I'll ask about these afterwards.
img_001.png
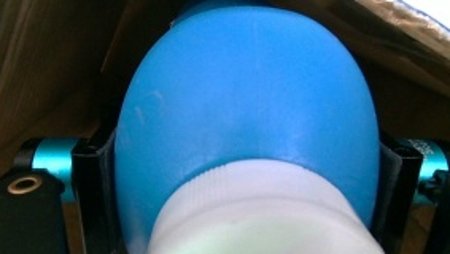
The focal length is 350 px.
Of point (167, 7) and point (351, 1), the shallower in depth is point (351, 1).
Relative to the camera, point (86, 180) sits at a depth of 7.8 cm.
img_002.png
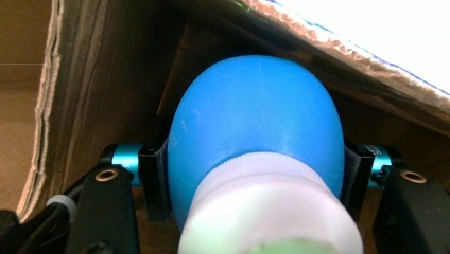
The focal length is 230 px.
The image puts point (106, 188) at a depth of 6.6 cm.
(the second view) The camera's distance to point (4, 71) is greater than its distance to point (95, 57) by 7.5 cm.
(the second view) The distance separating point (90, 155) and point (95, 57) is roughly 4.3 cm.
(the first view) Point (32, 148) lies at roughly 8.1 cm from the camera.
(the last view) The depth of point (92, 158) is 10.3 cm.
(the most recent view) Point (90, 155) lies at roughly 9.8 cm from the camera.
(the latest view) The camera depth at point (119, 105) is 12.0 cm.
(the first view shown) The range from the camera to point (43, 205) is 6.4 cm.
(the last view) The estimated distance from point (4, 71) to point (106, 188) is 15.5 cm.
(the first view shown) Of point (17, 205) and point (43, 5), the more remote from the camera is point (43, 5).
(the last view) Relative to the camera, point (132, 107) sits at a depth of 14.3 cm.
